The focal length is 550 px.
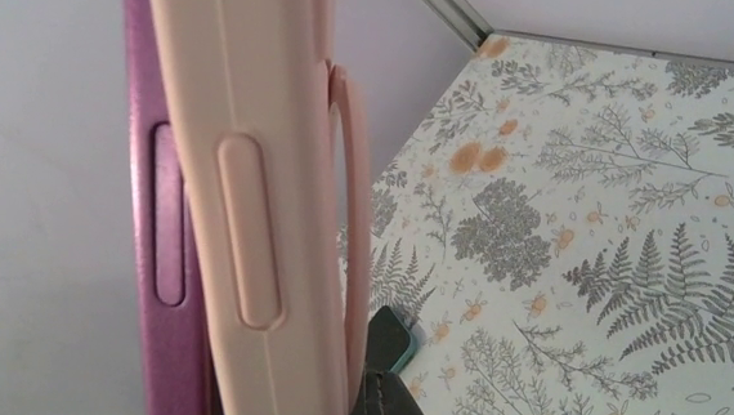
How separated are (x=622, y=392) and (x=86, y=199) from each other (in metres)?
0.587

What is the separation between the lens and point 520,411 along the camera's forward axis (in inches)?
15.69

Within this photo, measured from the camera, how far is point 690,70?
0.449 meters

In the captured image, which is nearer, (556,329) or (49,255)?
(556,329)

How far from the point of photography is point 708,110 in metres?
0.419

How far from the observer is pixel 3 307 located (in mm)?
651

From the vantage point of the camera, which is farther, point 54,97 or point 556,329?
point 54,97

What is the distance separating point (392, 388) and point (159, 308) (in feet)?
0.139

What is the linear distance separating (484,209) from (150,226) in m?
0.502

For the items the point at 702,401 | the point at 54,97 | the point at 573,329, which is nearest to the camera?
the point at 702,401

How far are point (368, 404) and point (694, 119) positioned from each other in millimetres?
431

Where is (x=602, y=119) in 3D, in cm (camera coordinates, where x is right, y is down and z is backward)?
(20.1, -7.6, -49.0)

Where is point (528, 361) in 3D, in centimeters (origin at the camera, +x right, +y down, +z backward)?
(11.8, 11.4, -41.7)

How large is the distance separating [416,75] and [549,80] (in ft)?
0.707

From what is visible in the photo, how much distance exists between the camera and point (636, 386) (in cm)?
35.3

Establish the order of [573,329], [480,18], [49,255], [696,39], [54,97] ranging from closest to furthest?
[573,329]
[696,39]
[54,97]
[49,255]
[480,18]

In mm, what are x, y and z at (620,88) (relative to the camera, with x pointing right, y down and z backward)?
(218, -103, -494)

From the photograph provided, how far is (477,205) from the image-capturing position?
54.9 cm

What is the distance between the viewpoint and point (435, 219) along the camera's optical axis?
584mm

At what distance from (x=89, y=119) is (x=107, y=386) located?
1.240ft

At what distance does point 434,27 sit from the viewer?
2.385ft

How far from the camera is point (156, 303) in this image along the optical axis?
0.055 metres

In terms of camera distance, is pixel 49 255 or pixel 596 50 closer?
pixel 596 50
